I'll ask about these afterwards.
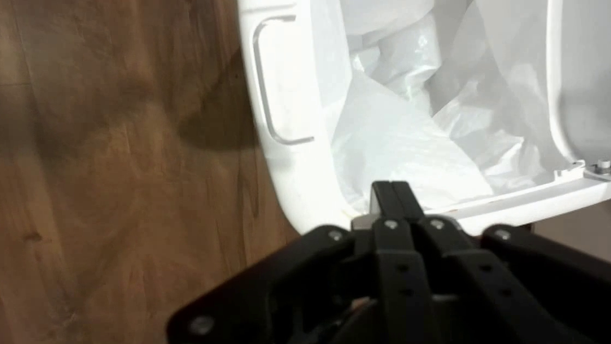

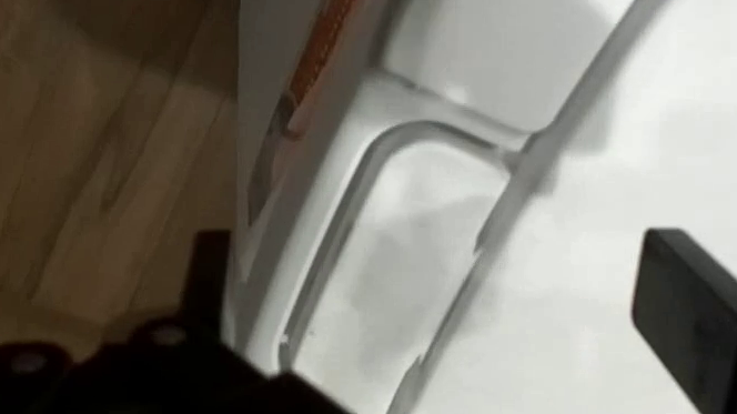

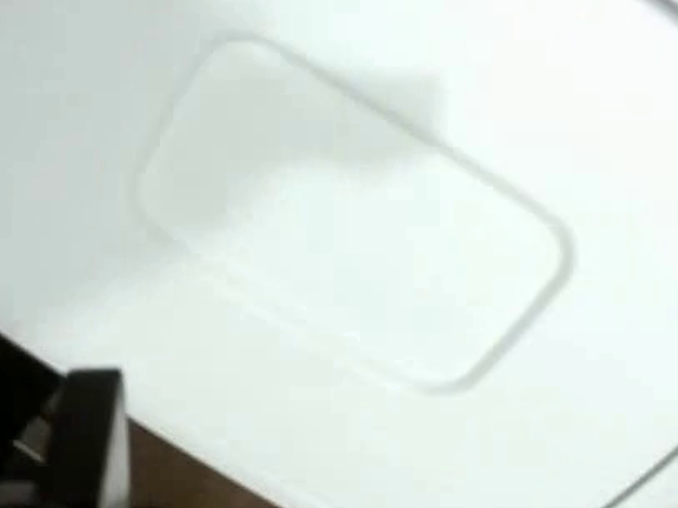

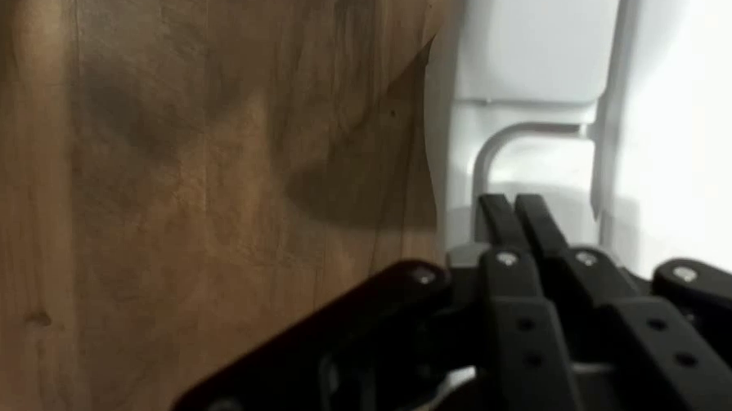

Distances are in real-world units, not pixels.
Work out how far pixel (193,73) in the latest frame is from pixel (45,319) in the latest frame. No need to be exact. 15 inches
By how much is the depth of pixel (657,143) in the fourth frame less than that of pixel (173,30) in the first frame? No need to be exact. 25 inches
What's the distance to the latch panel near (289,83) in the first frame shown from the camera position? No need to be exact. 11 inches
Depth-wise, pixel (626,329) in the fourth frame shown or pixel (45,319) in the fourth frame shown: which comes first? pixel (626,329) in the fourth frame shown
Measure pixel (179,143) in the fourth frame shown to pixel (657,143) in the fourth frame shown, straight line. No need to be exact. 27 inches
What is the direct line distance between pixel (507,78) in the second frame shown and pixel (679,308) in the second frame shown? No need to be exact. 3 inches
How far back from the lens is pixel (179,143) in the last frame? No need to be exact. 30 inches
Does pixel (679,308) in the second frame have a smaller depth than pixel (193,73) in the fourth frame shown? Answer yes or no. yes
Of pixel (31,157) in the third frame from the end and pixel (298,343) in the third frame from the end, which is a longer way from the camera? pixel (31,157) in the third frame from the end
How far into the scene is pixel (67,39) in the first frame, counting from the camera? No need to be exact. 31 inches
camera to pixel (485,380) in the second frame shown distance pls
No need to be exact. 9 inches
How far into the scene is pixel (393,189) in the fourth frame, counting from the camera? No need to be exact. 30 inches
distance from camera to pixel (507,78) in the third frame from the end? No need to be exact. 8 inches
